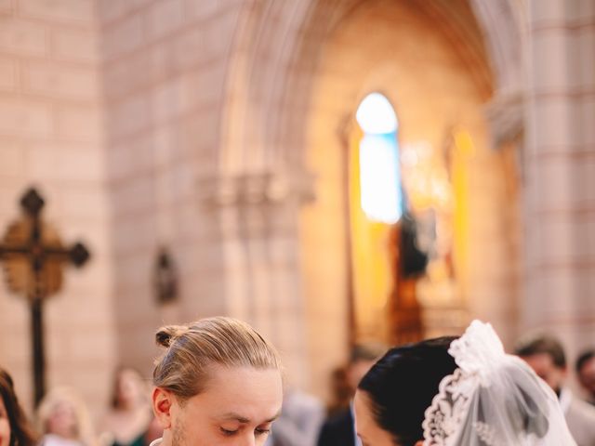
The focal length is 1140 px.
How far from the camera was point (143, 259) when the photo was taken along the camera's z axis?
11.7 metres

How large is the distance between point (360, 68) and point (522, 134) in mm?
5305

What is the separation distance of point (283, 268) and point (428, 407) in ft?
26.5

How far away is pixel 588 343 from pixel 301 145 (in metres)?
4.50

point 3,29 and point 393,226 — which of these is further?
point 393,226

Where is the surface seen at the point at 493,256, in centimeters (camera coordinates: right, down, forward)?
(248, 43, 1438)

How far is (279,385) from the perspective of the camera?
2.55 metres

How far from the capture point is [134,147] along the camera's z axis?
1182cm

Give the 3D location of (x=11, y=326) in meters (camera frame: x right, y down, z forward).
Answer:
(-2.83, 1.03, 11.23)

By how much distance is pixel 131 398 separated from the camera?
357 inches

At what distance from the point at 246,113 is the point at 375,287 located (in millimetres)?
3312

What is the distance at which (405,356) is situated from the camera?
284 cm

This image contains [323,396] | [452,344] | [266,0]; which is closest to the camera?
[452,344]

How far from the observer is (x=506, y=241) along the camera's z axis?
47.3 feet

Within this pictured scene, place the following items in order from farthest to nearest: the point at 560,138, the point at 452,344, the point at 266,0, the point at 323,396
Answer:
the point at 323,396
the point at 266,0
the point at 560,138
the point at 452,344

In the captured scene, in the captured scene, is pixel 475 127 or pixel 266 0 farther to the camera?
pixel 475 127

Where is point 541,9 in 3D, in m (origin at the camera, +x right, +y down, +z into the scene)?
(1.61, -1.40, 7.47)

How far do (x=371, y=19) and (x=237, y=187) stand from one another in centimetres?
377

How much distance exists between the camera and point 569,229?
7.39m

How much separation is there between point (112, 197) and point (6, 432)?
8.63 metres

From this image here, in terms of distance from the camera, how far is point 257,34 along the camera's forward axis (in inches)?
420

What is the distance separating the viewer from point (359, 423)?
2.85 metres

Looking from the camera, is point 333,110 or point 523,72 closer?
point 523,72
